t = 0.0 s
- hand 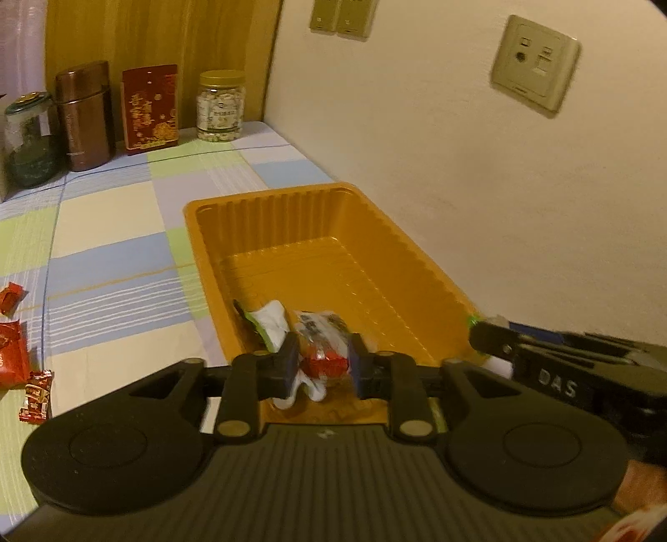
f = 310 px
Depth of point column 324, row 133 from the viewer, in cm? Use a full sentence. The scene depth at point column 324, row 133 is 52.3 cm.
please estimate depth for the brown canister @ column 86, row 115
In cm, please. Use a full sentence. The brown canister @ column 86, row 115 sits 37.7 cm from the camera.
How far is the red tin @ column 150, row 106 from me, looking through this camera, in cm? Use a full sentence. The camera's distance to the red tin @ column 150, row 106 comes out to 44.9 cm.
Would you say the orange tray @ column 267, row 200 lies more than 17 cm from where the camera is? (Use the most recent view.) yes
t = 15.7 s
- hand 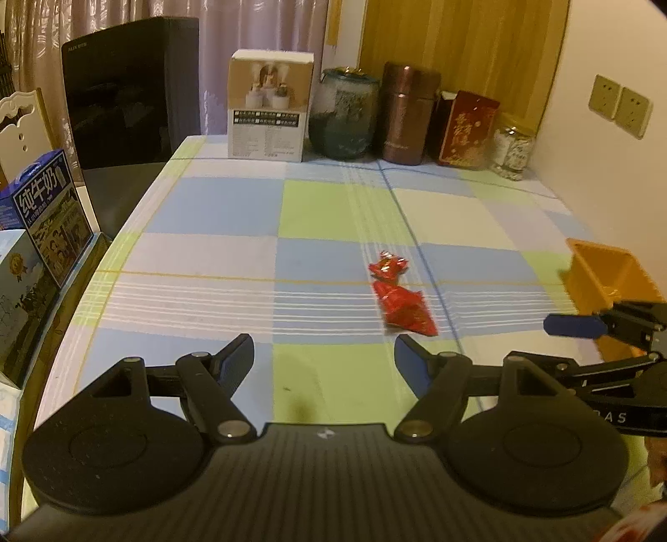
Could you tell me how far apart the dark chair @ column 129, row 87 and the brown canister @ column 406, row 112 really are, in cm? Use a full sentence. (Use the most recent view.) Taking depth into account, the dark chair @ column 129, row 87 and the brown canister @ column 406, row 112 are 62.1 cm apart.
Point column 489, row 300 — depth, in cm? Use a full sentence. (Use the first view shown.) Point column 489, row 300 sits 33.7 cm from the camera.
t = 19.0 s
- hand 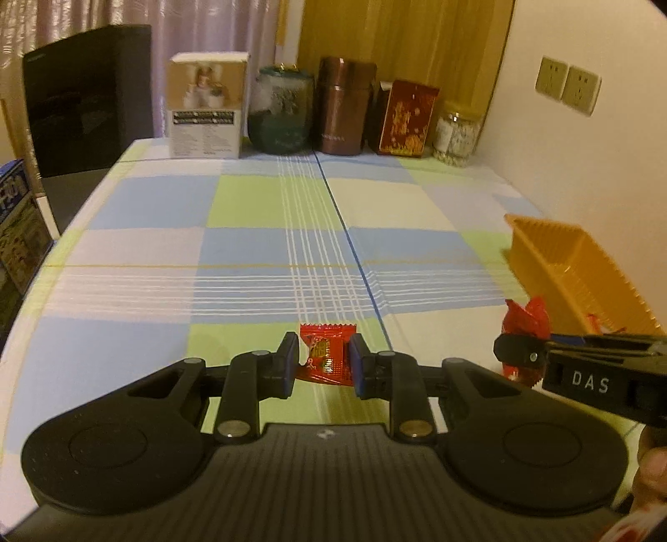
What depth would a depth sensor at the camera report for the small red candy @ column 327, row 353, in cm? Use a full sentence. The small red candy @ column 327, row 353 appears at a camera distance of 15.7 cm.
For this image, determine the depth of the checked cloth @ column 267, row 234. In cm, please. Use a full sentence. The checked cloth @ column 267, row 234 has a depth from the camera of 37.1 cm.
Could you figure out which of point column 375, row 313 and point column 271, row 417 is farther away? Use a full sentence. Out of point column 375, row 313 and point column 271, row 417, the one further from the camera is point column 375, row 313.
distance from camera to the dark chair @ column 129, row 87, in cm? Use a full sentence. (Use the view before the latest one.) Measured from the camera, the dark chair @ column 129, row 87 is 53.5 cm away.
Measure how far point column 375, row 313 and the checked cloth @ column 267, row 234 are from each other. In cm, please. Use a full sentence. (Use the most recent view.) The direct distance between point column 375, row 313 and the checked cloth @ column 267, row 234 works out to 16.2 cm.
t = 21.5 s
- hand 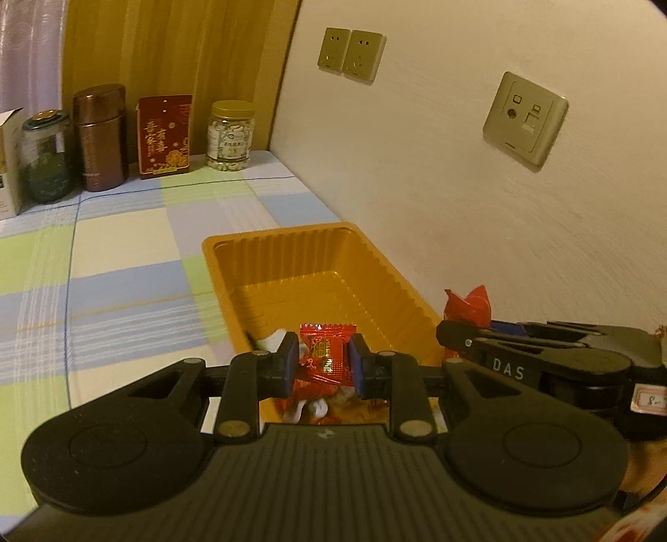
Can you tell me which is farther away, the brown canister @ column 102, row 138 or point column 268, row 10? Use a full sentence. Between the brown canister @ column 102, row 138 and point column 268, row 10, the object deeper in the scene is point column 268, row 10.
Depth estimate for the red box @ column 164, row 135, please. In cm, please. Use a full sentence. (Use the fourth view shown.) The camera sees the red box @ column 164, row 135 at a depth of 50.4 cm.
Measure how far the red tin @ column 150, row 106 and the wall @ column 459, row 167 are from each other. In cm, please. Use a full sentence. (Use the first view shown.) From the red tin @ column 150, row 106 to the wall @ column 459, row 167 it is 51.6 cm.
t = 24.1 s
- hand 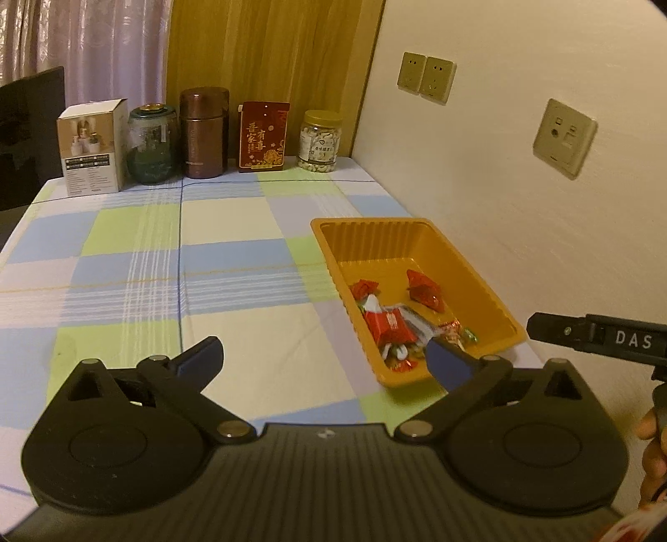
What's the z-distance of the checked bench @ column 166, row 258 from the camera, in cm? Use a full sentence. The camera's distance to the checked bench @ column 166, row 258 comes out to 43.3 cm.
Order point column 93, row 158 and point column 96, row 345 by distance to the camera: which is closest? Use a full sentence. In the comparison between point column 93, row 158 and point column 96, row 345, the closer to the camera is point column 96, row 345.
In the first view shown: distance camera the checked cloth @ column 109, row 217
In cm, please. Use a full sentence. Looking through the camera, the checked cloth @ column 109, row 217 is about 35.8 cm away.
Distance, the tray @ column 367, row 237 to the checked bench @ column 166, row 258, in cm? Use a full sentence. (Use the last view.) In the real scene, the tray @ column 367, row 237 and the checked bench @ column 166, row 258 are separated by 31.0 cm, point to point.
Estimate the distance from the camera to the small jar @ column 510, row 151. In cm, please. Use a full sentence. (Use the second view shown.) The picture puts the small jar @ column 510, row 151 at a depth of 56.9 cm.
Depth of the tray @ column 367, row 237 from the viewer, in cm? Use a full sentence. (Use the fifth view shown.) The camera's distance to the tray @ column 367, row 237 comes out to 47.9 cm.
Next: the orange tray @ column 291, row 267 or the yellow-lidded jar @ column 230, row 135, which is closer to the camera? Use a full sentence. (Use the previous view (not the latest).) Weighing the orange tray @ column 291, row 267 against the yellow-lidded jar @ column 230, row 135 for camera distance, the nearer is the orange tray.
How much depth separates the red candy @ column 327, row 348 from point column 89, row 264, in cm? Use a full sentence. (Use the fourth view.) Relative to the camera, point column 89, row 264 is deeper than the red candy @ column 327, row 348 by 18.8 cm.
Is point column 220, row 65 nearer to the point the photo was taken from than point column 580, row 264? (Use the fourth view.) no
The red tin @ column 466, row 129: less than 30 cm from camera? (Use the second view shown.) no
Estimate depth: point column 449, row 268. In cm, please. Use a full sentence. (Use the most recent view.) In camera coordinates, point column 449, row 268 has a depth of 44.9 cm.
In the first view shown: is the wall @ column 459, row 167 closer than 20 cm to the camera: no
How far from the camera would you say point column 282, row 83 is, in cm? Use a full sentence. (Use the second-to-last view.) The camera sees point column 282, row 83 at a depth of 65.4 cm.
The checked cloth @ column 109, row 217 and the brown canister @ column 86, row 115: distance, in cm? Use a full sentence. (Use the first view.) The direct distance between the checked cloth @ column 109, row 217 and the brown canister @ column 86, row 115 works out to 22.5 cm.
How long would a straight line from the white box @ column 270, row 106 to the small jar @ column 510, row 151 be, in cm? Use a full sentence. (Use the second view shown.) The straight-line distance between the white box @ column 270, row 106 and the small jar @ column 510, row 151 is 51.2 cm.
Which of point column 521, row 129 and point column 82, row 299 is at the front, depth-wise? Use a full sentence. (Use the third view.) Comparing point column 521, row 129 and point column 82, row 299, the smaller distance from the camera belongs to point column 82, row 299.
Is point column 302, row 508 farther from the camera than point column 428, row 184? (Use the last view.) no
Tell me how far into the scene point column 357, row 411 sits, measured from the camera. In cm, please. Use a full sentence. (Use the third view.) The camera's distance to point column 357, row 411 comes out to 22.0 cm.
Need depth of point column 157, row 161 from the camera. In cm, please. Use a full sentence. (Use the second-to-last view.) The camera's distance to point column 157, row 161 comes out to 52.6 cm.
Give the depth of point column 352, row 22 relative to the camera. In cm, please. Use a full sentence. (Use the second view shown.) Point column 352, row 22 lies at roughly 55.0 cm from the camera.
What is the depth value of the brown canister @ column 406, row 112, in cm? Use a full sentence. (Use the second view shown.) The range from the camera to the brown canister @ column 406, row 112 is 51.1 cm.
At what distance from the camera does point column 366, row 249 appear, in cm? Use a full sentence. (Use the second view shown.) Point column 366, row 249 has a depth from the camera of 37.3 cm.
